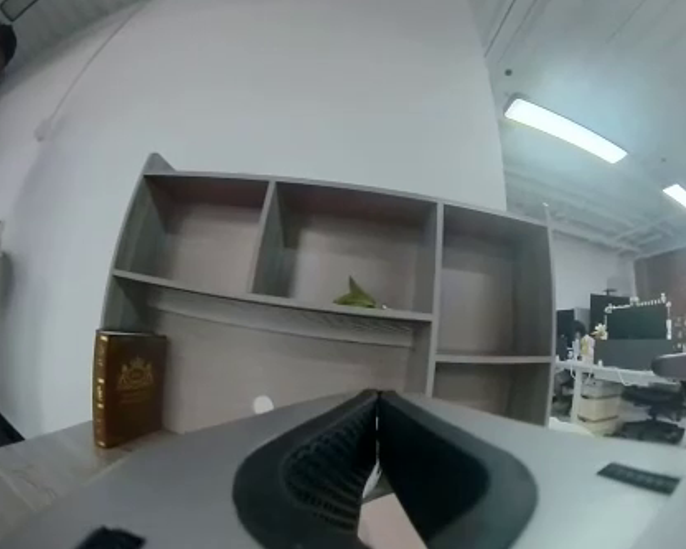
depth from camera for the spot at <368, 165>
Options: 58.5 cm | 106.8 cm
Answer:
58.5 cm
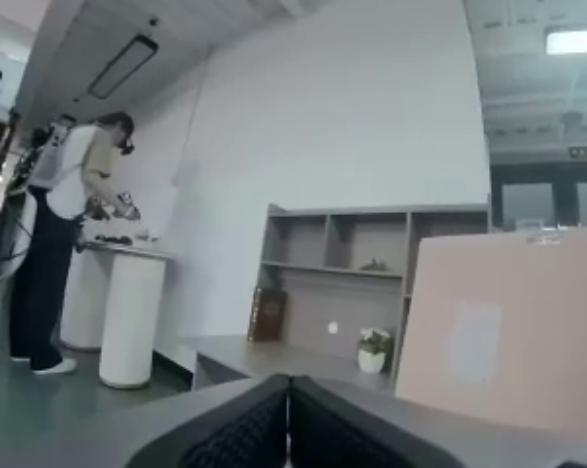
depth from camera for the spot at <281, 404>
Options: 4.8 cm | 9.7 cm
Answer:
9.7 cm
